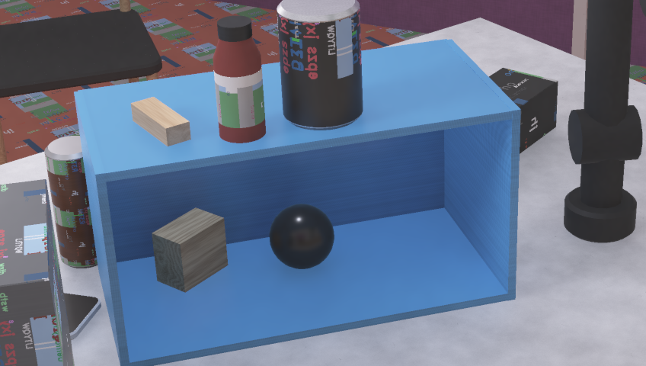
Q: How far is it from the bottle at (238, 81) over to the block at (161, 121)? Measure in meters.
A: 0.09 meters
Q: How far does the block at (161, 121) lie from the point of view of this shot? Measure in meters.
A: 1.21 meters
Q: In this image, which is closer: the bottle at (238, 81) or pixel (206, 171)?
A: The bottle at (238, 81)
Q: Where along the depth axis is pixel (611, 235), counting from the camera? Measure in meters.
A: 1.42 meters
